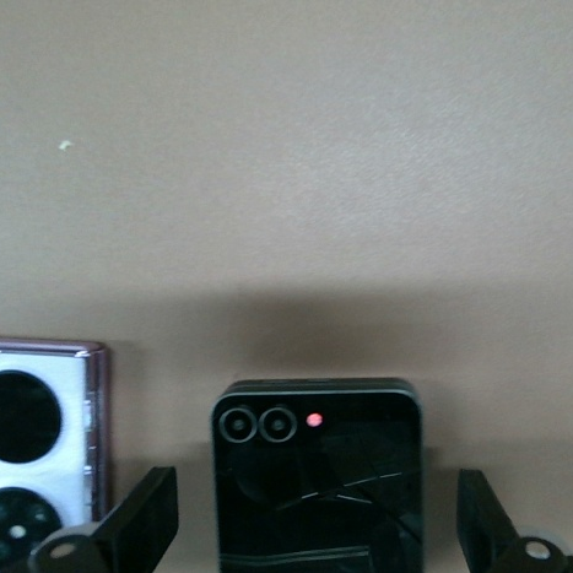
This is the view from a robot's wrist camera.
hand lateral shift for the lilac-white flip phone at x=21, y=465 - Left 0.100 m.
hand lateral shift for the small black flip phone at x=320, y=473 - Right 0.001 m.
camera depth of the lilac-white flip phone at x=21, y=465 - 0.159 m.
